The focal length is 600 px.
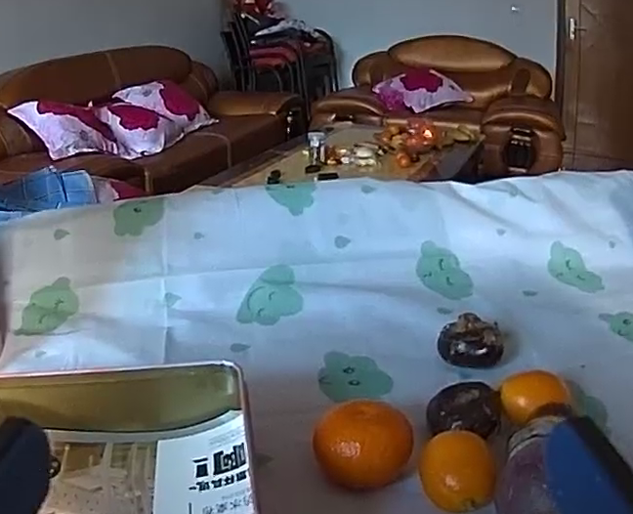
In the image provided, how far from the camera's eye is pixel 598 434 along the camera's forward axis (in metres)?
0.099

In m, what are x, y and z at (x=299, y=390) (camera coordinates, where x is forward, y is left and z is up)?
(0.353, 0.010, -0.080)

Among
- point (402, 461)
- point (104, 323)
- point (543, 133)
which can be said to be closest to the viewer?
point (402, 461)

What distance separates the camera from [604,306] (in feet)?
1.434

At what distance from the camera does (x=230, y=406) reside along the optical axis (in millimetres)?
308

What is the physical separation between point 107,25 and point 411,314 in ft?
11.540

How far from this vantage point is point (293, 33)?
13.334 feet

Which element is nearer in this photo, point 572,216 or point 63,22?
point 572,216

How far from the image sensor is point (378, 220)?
51.3cm

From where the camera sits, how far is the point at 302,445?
0.307m

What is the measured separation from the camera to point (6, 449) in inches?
3.58

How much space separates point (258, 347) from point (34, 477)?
30.6 centimetres

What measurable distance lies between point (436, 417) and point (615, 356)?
0.157 meters

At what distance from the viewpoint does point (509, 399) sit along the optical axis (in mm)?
300

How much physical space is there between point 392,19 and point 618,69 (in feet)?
5.739

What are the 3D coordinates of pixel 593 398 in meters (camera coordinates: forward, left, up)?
(0.329, -0.169, -0.086)

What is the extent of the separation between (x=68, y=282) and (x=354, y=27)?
429.9 cm

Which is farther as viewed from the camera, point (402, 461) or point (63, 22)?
point (63, 22)

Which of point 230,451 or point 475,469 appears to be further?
point 230,451

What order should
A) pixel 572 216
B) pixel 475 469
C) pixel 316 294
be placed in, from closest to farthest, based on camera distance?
1. pixel 475 469
2. pixel 316 294
3. pixel 572 216

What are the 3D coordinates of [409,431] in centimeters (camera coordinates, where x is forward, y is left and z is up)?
(27.7, -4.5, -8.4)

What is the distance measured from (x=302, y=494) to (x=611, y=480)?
0.209 meters

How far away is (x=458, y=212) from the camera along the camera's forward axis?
20.53 inches
